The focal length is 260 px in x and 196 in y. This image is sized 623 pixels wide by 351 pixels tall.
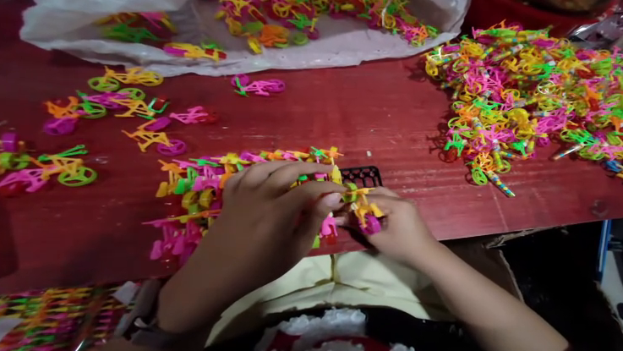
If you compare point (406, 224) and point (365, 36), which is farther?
point (365, 36)

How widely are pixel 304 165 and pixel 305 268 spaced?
0.286 meters

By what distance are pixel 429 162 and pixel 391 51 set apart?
310mm

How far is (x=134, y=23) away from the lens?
1.671 feet

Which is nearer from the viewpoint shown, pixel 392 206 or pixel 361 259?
pixel 392 206

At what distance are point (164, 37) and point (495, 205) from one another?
65.0cm

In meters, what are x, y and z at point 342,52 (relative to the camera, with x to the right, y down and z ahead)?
(0.057, -0.305, 0.485)

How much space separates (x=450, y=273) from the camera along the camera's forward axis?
0.271 m

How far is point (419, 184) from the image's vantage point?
37.0 centimetres

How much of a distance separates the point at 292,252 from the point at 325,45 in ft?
1.608

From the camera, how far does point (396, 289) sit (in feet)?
1.271

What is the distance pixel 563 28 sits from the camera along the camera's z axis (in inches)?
15.90

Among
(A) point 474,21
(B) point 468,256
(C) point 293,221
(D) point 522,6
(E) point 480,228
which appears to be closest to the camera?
(C) point 293,221

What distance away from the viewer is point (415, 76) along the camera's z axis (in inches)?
17.92

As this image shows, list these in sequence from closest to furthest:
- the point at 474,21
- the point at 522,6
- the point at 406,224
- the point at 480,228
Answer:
1. the point at 406,224
2. the point at 480,228
3. the point at 522,6
4. the point at 474,21

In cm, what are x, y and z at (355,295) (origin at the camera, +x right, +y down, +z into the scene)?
(6.7, 23.1, 40.5)

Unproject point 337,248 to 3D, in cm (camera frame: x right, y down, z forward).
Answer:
(3.5, 12.0, 34.8)

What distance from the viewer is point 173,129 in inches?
17.84

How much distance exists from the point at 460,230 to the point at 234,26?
0.595 metres

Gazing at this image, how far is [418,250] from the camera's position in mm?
280

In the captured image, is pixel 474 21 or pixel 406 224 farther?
pixel 474 21

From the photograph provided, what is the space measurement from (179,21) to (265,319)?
0.664 meters

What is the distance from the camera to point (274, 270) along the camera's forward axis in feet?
0.764
